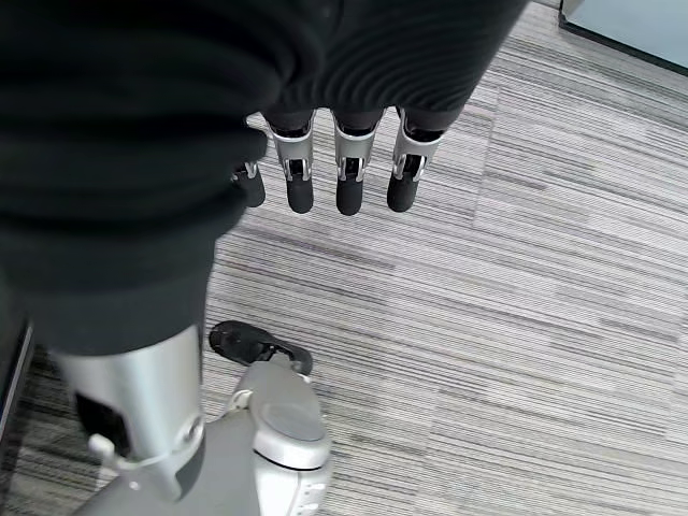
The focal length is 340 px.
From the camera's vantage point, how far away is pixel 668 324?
0.656 meters

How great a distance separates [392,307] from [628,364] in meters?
0.458

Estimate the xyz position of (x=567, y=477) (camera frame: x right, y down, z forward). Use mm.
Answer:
(430, 364, 612)

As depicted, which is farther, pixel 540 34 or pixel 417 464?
pixel 540 34

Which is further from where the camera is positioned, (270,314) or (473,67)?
(270,314)

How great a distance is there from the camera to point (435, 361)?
2.032 feet

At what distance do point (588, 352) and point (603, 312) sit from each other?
83mm

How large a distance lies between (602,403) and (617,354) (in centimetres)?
9.7

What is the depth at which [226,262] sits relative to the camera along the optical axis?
2.021ft

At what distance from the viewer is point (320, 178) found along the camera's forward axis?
2.090 ft

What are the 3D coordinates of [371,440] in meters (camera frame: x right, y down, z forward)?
(0.078, 0.291, 0.602)

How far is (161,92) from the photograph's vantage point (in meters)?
0.045

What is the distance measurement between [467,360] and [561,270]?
256mm

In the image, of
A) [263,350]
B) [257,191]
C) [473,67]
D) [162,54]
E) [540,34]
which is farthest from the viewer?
[540,34]

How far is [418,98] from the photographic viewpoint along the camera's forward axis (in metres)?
0.085

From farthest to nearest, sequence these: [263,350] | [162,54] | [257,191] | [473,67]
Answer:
[263,350] → [257,191] → [473,67] → [162,54]

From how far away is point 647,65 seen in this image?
0.720 meters

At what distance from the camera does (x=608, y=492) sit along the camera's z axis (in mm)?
614

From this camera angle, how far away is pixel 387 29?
0.209 feet

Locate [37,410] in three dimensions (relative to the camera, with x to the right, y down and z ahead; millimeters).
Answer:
(-484, 226, 572)

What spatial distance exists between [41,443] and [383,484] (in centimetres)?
58.0

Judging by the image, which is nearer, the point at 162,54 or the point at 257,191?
the point at 162,54
